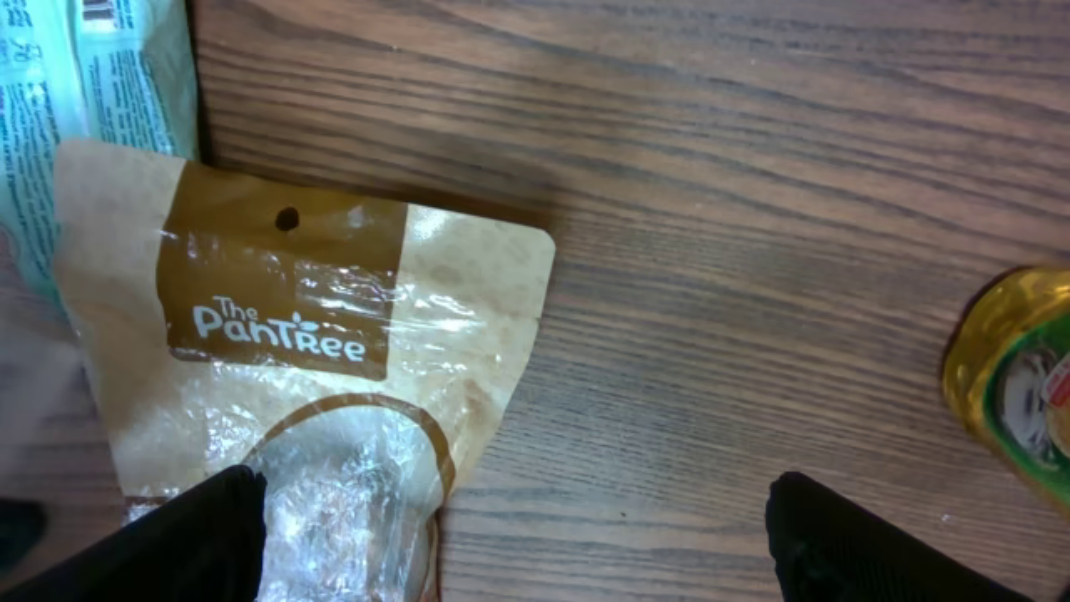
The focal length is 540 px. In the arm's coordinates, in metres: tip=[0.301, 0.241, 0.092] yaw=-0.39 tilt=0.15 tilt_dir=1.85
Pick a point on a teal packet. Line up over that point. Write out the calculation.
Teal packet: pixel (97, 81)
Going straight down, the gripper lands at: (559, 312)
Gap right in the image ≈ -0.137 m
Gap up in the image ≈ 0.075 m
Image right, in the arm's axes = (cos(yaw), sin(yaw)) = (cos(-0.39), sin(-0.39)) = (0.925, -0.380)
Image up, in the arm's axes = (-sin(yaw), cos(yaw)) = (0.380, 0.925)
Move = gap right × image right + gap up × image up = -0.137 × (0.925, -0.380) + 0.075 × (0.380, 0.925) = (-0.098, 0.121) m
New position = tip + move = (0.301, 0.241) + (-0.098, 0.121) = (0.203, 0.362) m
Length of the move = √((-0.098)² + 0.121²) = 0.156 m
Lined up before moving (within 0.02 m)? 0.156 ≥ 0.02, so no
